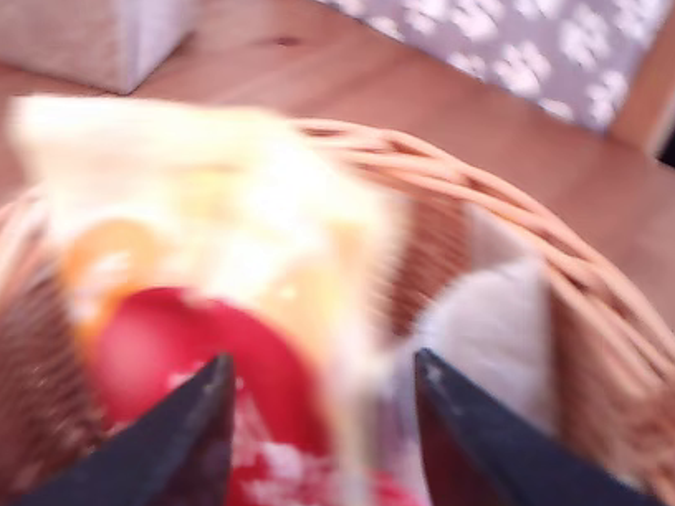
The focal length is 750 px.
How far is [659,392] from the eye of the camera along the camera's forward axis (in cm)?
18.9

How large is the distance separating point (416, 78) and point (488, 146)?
0.275 feet

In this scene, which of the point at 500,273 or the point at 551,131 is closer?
the point at 500,273

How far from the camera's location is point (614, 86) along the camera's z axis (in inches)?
17.70

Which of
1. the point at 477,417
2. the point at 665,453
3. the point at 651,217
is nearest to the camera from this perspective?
the point at 477,417

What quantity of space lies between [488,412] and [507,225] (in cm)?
11.1

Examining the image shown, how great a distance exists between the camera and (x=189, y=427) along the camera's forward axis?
0.103m

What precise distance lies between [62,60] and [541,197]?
296 millimetres

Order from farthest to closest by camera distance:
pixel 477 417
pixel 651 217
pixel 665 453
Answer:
pixel 651 217
pixel 665 453
pixel 477 417

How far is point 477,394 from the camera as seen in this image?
0.113 m

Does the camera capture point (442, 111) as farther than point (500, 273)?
Yes

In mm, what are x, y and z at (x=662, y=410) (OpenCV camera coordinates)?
(78, 38, 188)

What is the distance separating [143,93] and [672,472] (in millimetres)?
373

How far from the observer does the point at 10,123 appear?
0.423 m

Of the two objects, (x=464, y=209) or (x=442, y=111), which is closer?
(x=464, y=209)

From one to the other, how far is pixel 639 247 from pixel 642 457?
222mm

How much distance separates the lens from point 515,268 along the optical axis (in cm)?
20.2

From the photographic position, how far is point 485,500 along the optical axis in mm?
96

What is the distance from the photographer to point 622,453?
19.6cm

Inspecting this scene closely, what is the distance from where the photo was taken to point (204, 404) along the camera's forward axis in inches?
4.34

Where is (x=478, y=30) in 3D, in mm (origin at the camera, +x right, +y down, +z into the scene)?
(93, -146, 491)

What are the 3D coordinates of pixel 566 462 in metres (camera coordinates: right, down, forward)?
(0.028, 0.025, 0.094)
